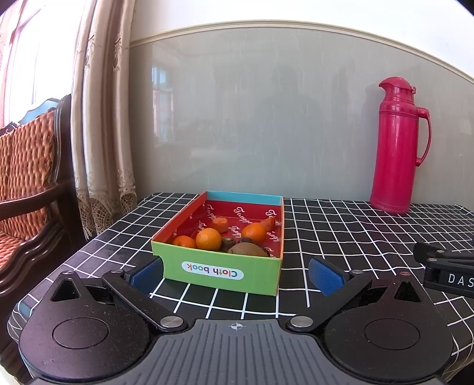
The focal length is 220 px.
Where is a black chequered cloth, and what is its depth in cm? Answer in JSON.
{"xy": [354, 235], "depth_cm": 41.4}
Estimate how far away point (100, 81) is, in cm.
50.9
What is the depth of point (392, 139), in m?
0.48
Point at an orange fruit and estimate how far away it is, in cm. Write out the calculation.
Pixel: (208, 238)
Opposite edges: (196, 236), (221, 241)
Span in the image = √((221 - 196)² + (241 - 236)²) = 25 px
Physical span ≈ 3.9 cm
Distance = focal length × physical span / span in the image = 220 × 3.9 / 25 = 34.3 cm
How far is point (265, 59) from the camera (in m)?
0.55
